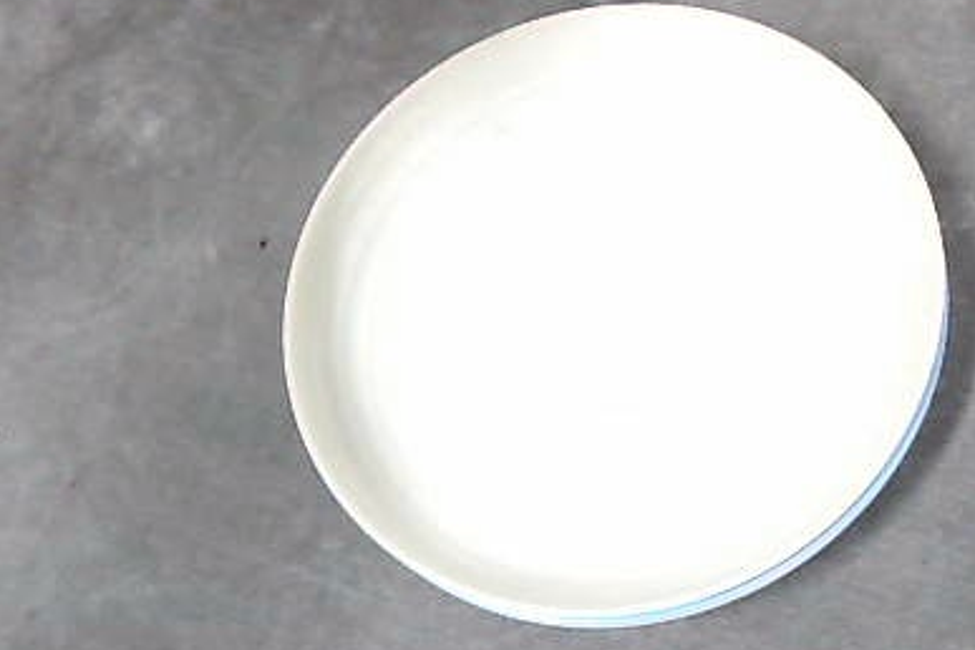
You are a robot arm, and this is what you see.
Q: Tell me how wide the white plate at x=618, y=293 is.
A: Close to 8.3 inches.
